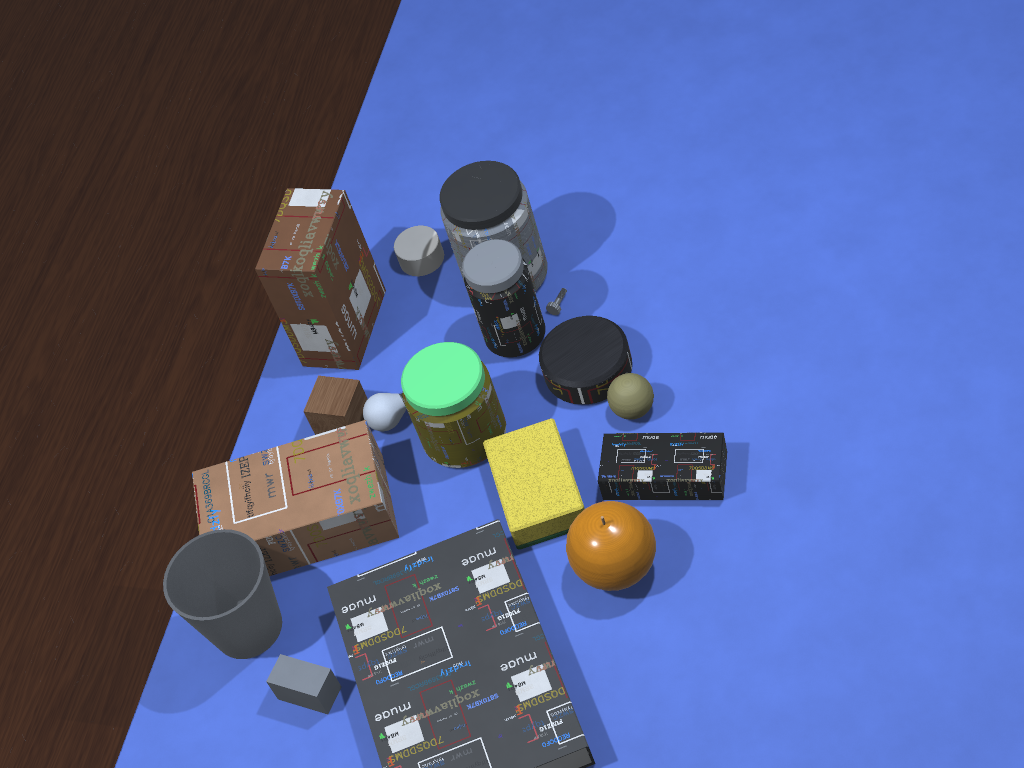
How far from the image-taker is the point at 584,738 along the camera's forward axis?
1413mm

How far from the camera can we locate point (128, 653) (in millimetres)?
2489

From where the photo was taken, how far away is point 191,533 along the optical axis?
2593 millimetres

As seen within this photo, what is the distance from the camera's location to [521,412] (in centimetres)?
166.5

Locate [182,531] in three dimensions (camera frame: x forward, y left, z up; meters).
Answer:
(2.599, 0.485, -0.217)

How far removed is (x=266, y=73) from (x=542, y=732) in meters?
2.005

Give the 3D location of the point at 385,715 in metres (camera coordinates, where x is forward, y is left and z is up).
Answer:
(1.462, 0.105, -0.274)

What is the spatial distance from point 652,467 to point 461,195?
326 mm

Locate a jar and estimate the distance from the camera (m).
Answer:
(503, 298), 1.631 m

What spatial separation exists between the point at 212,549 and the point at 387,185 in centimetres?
50.8

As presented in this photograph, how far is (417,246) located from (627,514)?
1.413ft

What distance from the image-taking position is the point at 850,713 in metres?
1.414

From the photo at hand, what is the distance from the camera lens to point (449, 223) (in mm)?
1678

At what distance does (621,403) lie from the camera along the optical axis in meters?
1.605

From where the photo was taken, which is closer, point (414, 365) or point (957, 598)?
point (957, 598)

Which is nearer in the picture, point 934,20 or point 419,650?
point 419,650

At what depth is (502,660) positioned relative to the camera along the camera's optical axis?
1470 mm

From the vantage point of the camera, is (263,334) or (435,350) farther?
(263,334)
